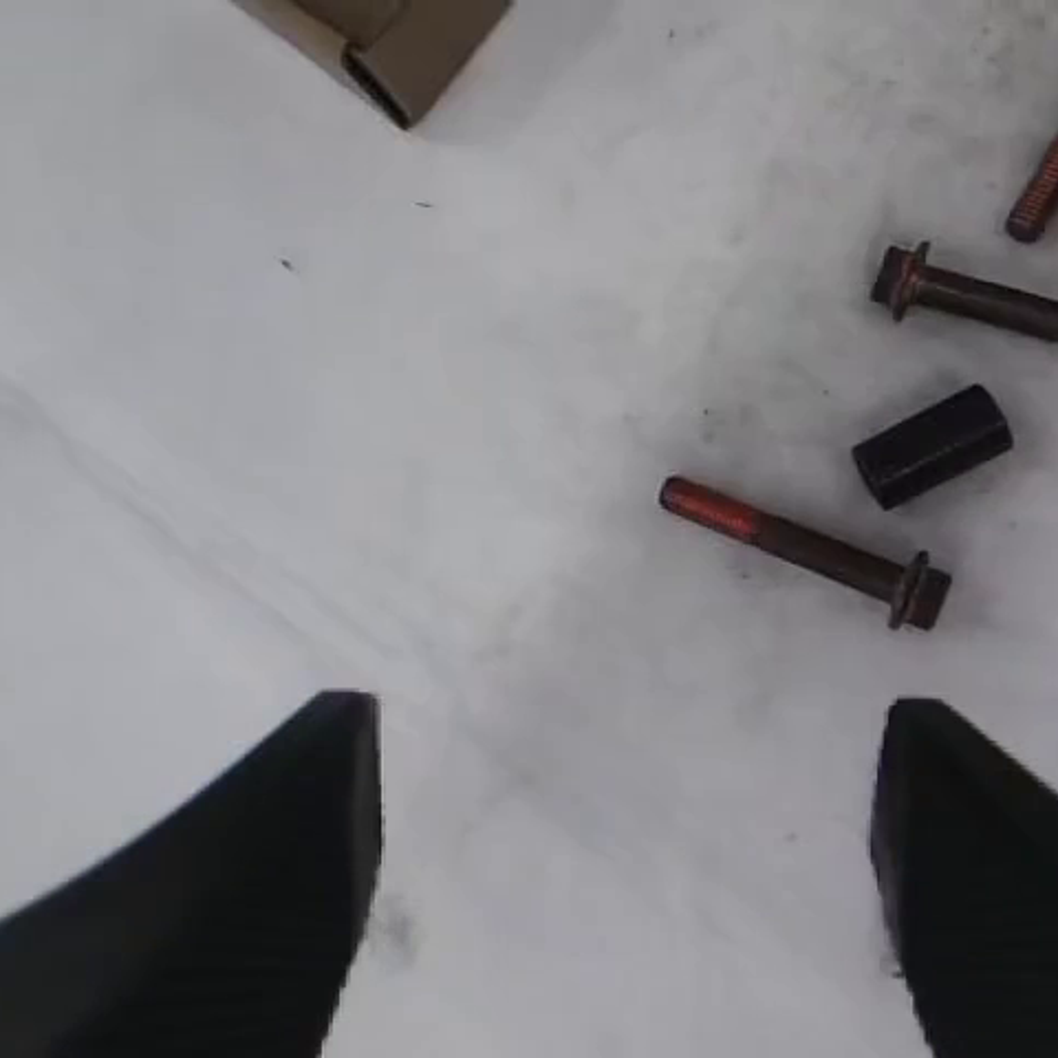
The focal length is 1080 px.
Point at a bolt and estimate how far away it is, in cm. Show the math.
Pixel: (803, 549)
Edges: (707, 485), (939, 606)
Size in the image = √((939 - 707)² + (606 - 485)²) = 262 px
Physical size ≈ 6.4 cm
Distance = focal length · physical size / size in the image = 1080 · 6.4 / 262 = 26.4 cm
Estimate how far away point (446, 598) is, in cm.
29.1
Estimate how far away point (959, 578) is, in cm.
26.5
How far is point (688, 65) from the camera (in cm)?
30.2
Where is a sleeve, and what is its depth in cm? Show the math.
Pixel: (935, 446)
Edges: (865, 482), (1002, 411)
Size in the image = √((1002 - 865)² + (482 - 411)²) = 154 px
Physical size ≈ 3.5 cm
Distance = focal length · physical size / size in the image = 1080 · 3.5 / 154 = 24.5 cm
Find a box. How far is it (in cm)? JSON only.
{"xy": [384, 45], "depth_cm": 28.4}
